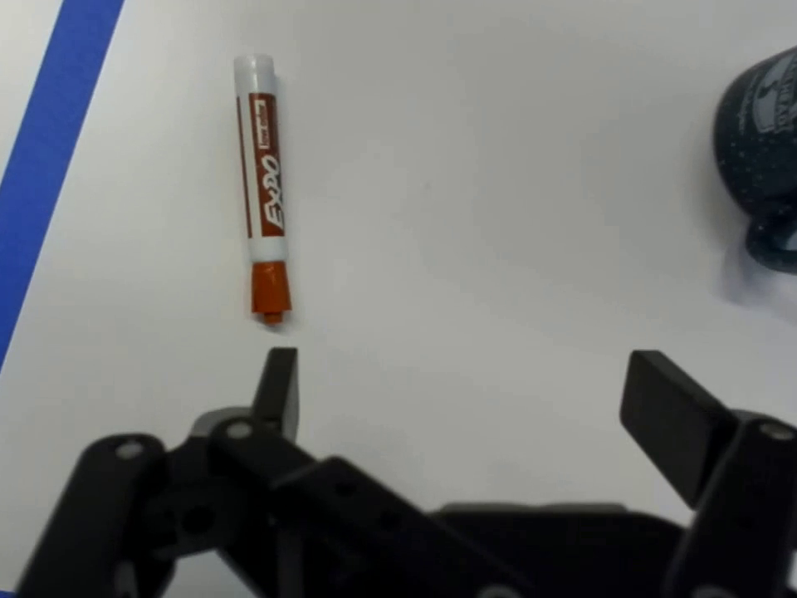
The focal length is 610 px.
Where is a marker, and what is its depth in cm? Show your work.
Position in the image: (262, 192)
Endpoints: (254, 55), (272, 327)
Span in the image = √((272 − 254)² + (327 − 55)²) = 273 px
Physical span ≈ 12.5 cm
Depth = focal length × physical span ÷ span in the image = 610 × 12.5 ÷ 273 = 27.9 cm
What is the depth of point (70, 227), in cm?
27.0
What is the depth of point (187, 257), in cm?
28.1
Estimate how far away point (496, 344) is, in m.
0.316
